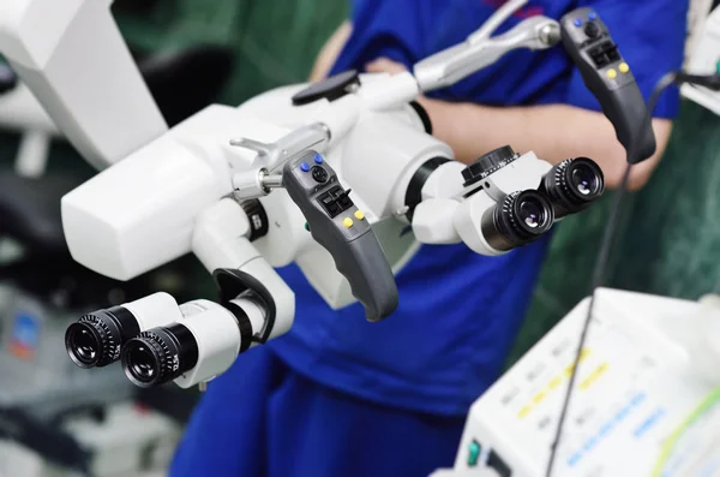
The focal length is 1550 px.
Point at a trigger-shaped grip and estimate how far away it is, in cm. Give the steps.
Location: (342, 233)
Endpoints: (297, 159), (391, 312)
Size in pixels = sqrt((391 - 297)**2 + (312 - 159)**2) = 180 px
True size ~ 16.0 cm
Depth = focal length * true size / size in pixels = 1550 * 16.0 / 180 = 137.8 cm
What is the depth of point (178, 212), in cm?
156.6
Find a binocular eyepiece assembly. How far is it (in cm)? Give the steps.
Location: (166, 339)
Endpoints: (67, 346), (262, 327)
Size in pixels = sqrt((262 - 67)**2 + (346 - 327)**2) = 196 px
True size ~ 17.8 cm
Depth = focal length * true size / size in pixels = 1550 * 17.8 / 196 = 140.8 cm
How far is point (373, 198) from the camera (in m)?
1.552
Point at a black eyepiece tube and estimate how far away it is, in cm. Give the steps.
Location: (160, 356)
Endpoints: (125, 370), (196, 341)
Size in pixels = sqrt((196 - 125)**2 + (370 - 341)**2) = 77 px
True size ~ 6.8 cm
Depth = focal length * true size / size in pixels = 1550 * 6.8 / 77 = 136.9 cm
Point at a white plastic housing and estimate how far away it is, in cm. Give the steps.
Location: (157, 195)
Endpoints: (76, 260), (253, 118)
Size in pixels = sqrt((253 - 76)**2 + (260 - 118)**2) = 227 px
True size ~ 23.0 cm
Depth = focal length * true size / size in pixels = 1550 * 23.0 / 227 = 157.0 cm
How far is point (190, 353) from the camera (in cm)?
140.8
